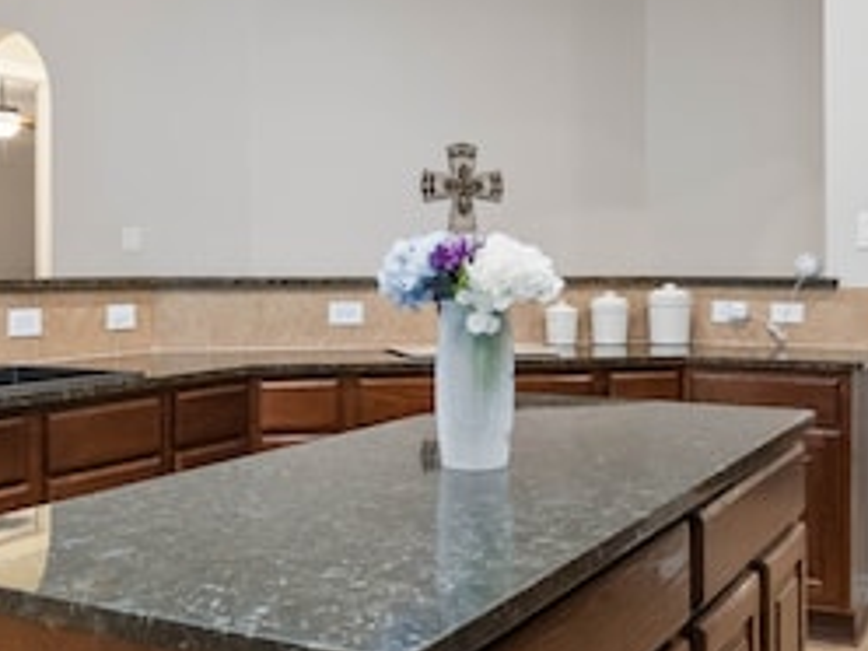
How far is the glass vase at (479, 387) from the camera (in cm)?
176.0
